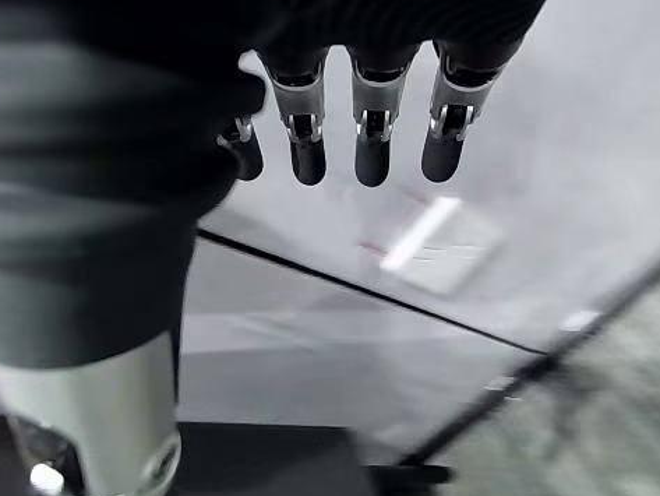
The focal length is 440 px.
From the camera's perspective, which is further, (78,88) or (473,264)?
(473,264)

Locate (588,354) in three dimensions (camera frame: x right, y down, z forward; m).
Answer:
(0.363, 0.149, 0.615)

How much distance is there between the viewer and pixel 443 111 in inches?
5.83

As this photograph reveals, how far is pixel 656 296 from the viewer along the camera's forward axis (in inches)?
22.86

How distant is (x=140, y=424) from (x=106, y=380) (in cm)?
1.2

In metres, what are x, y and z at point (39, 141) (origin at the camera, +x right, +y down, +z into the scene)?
(-0.031, -0.011, 0.048)

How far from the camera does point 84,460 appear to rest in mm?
71

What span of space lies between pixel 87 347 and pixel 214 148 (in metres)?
0.033

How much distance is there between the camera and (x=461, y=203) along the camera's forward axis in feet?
1.191

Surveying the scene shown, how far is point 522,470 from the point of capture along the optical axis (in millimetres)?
626

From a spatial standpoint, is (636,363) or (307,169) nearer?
(307,169)

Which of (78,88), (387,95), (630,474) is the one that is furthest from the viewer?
(630,474)

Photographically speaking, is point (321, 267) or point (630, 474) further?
point (630, 474)

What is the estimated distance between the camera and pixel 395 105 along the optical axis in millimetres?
153

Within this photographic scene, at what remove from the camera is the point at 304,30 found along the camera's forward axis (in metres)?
0.083

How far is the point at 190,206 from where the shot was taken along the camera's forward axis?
0.203ft

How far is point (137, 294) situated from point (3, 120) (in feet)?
0.087

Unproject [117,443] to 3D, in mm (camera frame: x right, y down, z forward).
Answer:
(-35, 32, 72)

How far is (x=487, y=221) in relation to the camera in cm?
38.8

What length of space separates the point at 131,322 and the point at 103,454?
25mm

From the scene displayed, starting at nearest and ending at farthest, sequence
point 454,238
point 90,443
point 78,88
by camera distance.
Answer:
point 78,88, point 90,443, point 454,238

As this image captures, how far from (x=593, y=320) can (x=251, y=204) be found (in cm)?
50.6

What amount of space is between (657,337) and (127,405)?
0.681m
